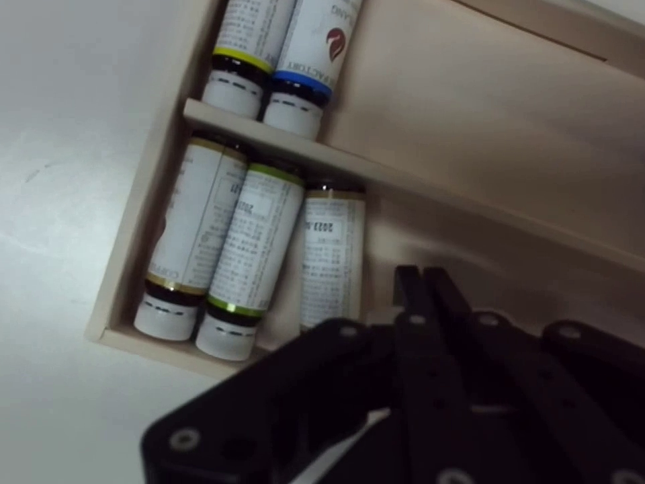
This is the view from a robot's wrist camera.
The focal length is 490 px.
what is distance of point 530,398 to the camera 9.0 cm
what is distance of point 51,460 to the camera 20.0 cm
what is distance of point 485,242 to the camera 20.6 cm
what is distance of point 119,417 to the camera 20.1 cm
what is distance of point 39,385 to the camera 19.9 cm
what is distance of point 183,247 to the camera 17.5 cm
